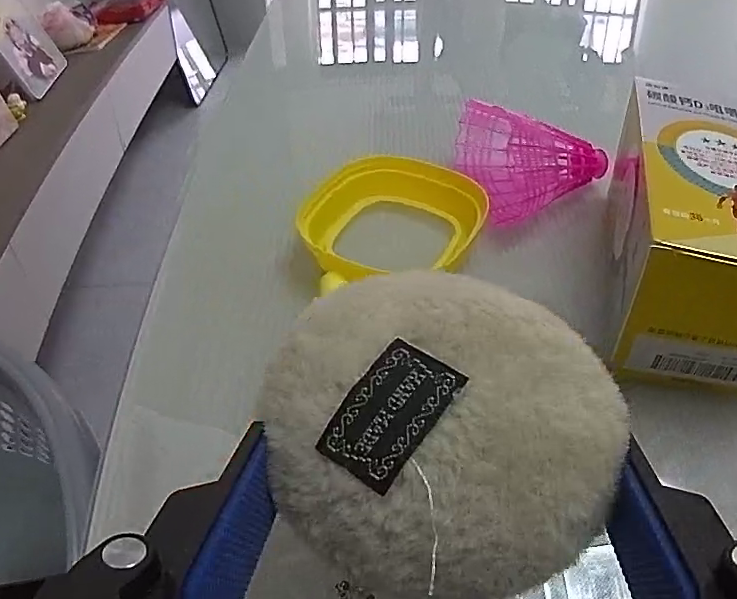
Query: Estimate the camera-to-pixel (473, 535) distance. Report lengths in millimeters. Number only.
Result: 91
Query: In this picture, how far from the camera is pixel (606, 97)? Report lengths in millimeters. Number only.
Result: 362
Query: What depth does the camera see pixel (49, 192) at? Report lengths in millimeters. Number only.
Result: 1015
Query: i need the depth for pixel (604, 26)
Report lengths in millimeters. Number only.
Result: 456
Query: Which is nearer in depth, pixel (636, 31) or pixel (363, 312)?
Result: pixel (363, 312)
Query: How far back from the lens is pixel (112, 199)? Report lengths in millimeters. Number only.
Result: 1558
